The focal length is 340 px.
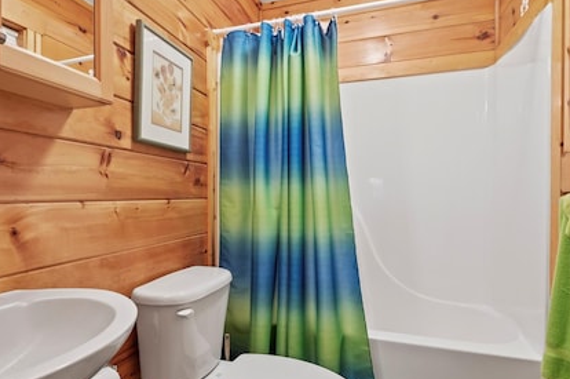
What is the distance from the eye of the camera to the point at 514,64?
1.78 meters

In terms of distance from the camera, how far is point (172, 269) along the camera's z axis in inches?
54.4

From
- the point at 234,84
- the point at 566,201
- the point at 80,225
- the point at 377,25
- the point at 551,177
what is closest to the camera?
the point at 80,225

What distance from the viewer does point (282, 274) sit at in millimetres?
1542

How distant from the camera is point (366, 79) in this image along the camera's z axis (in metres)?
2.18

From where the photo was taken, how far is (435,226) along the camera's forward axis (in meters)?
2.08

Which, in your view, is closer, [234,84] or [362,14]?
[234,84]

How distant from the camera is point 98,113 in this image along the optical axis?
39.7 inches

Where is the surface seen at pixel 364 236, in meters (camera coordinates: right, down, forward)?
(0.46, 0.28, 2.16)

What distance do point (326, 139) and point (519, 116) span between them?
3.13 ft

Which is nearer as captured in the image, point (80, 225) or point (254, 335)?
point (80, 225)

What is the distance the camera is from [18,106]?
2.52ft

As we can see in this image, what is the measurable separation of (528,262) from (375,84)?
4.00 ft

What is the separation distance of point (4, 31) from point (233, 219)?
115cm

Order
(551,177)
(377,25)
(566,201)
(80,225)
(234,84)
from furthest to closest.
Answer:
(377,25)
(234,84)
(551,177)
(566,201)
(80,225)

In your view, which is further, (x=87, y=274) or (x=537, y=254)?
(x=537, y=254)

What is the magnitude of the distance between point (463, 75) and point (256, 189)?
1384mm

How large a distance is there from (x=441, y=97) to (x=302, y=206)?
3.78 ft

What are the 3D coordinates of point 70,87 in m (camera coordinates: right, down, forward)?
(-0.50, -0.24, 0.75)

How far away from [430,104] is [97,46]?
182 centimetres

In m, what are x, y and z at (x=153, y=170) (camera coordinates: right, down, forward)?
(-0.51, -0.08, 1.27)

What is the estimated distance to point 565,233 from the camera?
111 cm

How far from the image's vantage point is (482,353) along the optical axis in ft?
4.58
